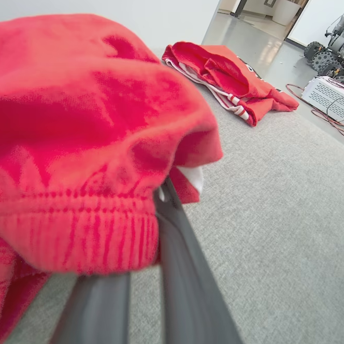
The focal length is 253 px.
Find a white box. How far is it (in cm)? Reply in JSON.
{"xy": [334, 98], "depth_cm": 146.0}
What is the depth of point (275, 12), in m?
4.127
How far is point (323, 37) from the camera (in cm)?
291.0
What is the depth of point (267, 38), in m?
3.179
